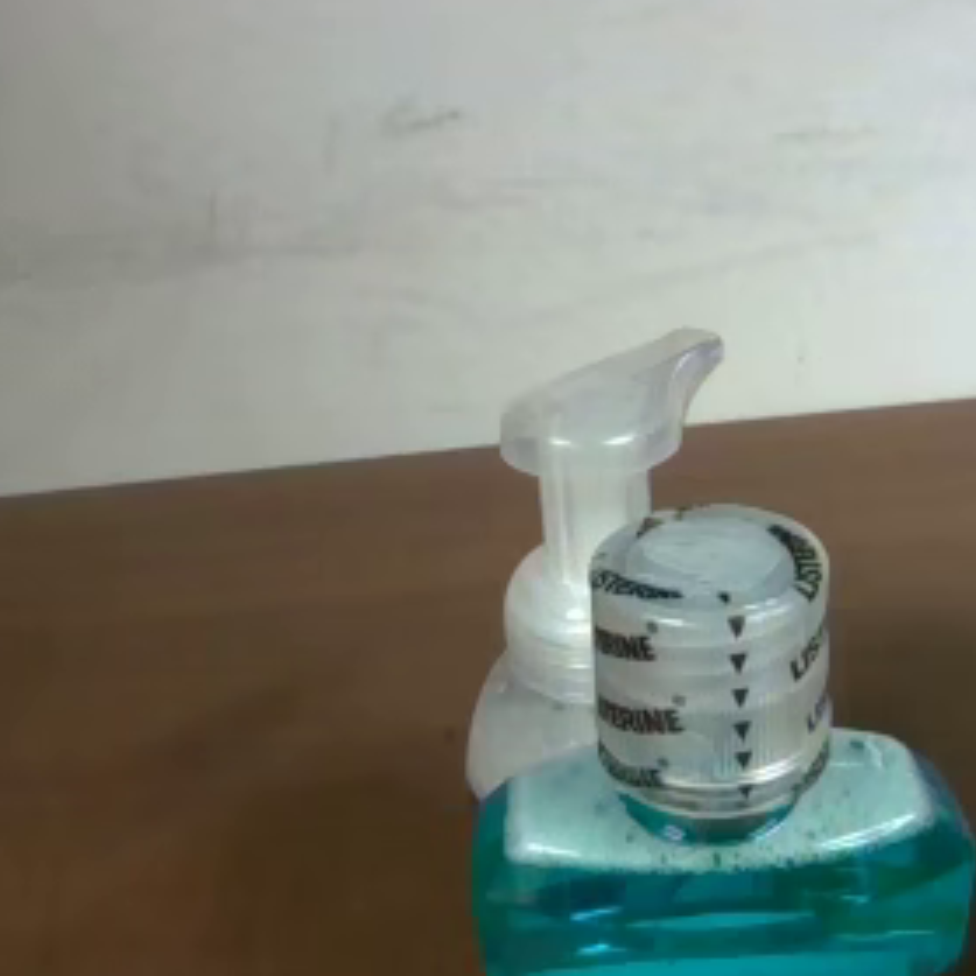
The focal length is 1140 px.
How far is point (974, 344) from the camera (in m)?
0.608
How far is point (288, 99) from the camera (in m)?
0.537
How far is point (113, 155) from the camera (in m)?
0.548
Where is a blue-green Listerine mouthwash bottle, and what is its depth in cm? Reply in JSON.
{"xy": [725, 862], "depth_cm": 15.6}
